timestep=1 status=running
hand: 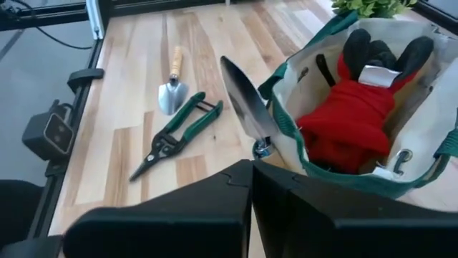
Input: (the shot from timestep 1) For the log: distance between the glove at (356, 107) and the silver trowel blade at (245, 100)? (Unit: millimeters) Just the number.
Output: 117
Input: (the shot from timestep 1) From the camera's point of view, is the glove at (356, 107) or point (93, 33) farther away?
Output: point (93, 33)
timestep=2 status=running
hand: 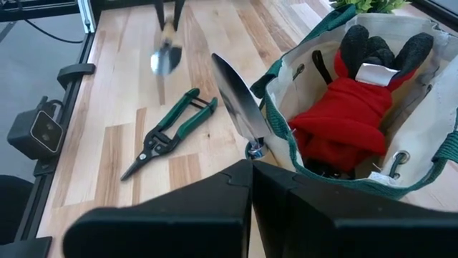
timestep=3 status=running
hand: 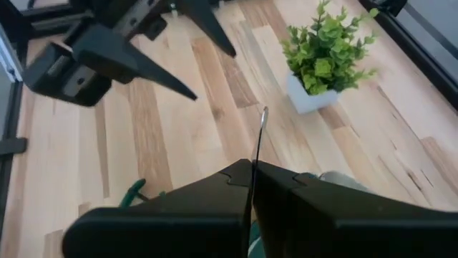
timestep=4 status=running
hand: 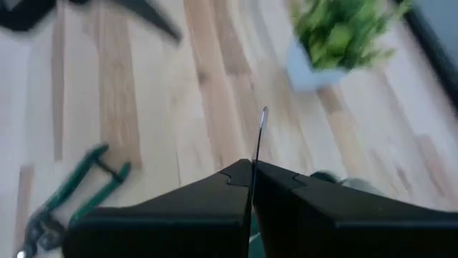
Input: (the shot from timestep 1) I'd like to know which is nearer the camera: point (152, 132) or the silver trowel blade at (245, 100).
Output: silver trowel blade at (245, 100)
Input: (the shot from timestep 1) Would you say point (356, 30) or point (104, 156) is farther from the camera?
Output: point (104, 156)
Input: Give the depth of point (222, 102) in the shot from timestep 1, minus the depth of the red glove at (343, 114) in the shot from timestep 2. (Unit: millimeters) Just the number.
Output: 161
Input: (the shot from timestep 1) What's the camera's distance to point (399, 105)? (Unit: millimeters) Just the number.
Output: 225
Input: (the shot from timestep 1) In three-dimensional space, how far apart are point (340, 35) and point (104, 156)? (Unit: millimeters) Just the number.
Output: 320
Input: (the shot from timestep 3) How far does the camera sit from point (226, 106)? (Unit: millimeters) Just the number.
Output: 406
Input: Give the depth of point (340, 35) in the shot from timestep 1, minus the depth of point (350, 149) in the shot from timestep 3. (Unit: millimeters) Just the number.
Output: -134
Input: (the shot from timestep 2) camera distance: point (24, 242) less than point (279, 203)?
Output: no
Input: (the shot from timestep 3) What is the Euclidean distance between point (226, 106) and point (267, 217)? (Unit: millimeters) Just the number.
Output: 338
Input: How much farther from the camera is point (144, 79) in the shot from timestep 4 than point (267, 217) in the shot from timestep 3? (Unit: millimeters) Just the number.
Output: 251
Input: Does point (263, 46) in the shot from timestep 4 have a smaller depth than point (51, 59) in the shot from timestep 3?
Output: no
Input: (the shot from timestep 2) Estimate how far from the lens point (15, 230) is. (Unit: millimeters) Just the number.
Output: 246
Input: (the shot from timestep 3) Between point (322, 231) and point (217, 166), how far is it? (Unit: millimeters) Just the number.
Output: 321
